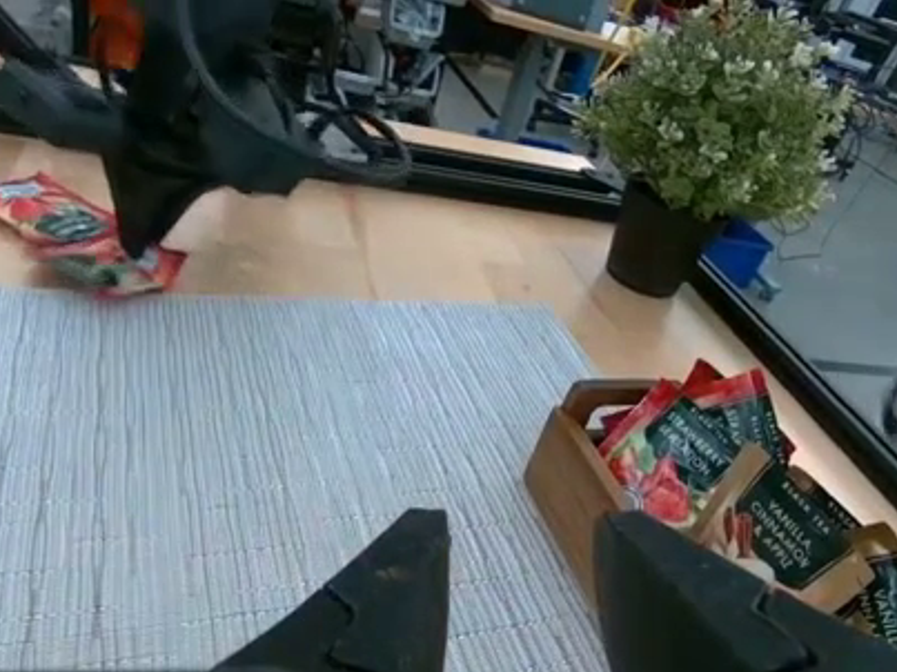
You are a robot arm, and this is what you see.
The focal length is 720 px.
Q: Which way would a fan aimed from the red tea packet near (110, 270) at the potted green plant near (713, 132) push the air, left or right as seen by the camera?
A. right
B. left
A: A
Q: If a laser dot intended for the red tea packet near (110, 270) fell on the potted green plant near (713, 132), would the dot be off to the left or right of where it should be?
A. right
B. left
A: A
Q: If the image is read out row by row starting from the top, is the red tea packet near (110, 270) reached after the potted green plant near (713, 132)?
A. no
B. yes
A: B
